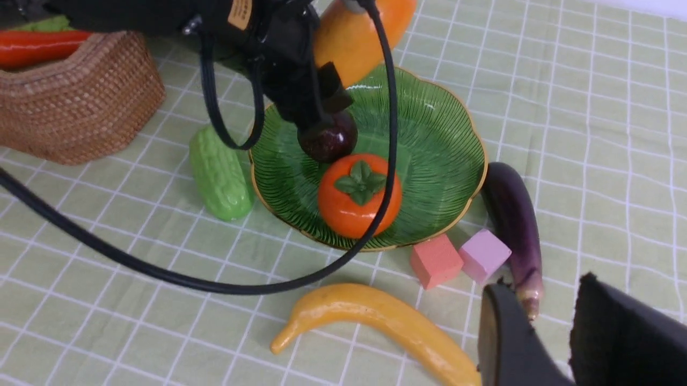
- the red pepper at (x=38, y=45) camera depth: 49.9 centimeters
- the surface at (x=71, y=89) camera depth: 44.8 centimeters
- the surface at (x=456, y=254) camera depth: 45.7 centimeters
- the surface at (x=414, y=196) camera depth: 53.2 centimeters
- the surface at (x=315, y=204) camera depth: 52.1 centimeters
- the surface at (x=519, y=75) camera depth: 63.8 centimeters
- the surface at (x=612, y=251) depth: 50.2 centimeters
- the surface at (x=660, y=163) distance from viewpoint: 56.6 centimeters
